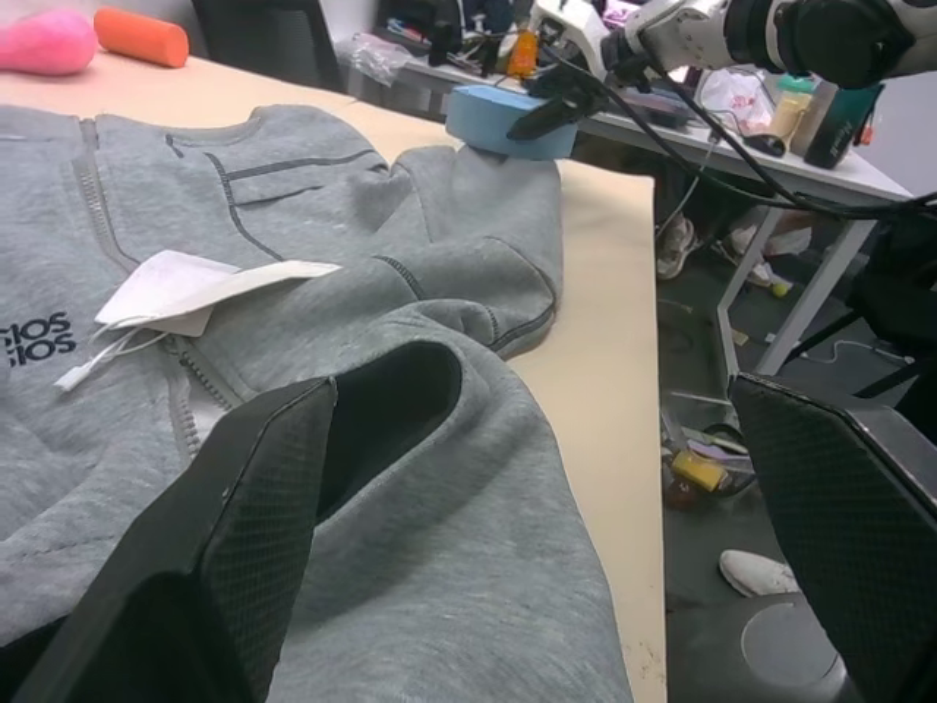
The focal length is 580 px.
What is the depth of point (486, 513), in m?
0.195
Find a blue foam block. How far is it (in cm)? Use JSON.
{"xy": [483, 110], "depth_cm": 49.1}
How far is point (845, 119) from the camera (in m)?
1.162
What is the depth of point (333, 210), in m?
0.398
